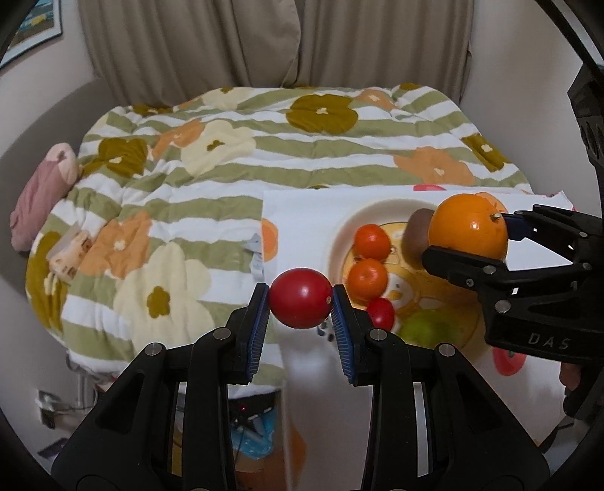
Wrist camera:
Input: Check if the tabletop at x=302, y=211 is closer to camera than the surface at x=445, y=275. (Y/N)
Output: N
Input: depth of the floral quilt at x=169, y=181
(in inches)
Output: 24.3 inches
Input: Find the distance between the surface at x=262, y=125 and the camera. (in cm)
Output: 74.6 centimetres
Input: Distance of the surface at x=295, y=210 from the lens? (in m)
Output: 0.285 metres
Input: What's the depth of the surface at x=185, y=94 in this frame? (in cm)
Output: 102.8 centimetres
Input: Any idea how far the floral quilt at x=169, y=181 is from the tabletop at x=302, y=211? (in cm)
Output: 53.5 centimetres
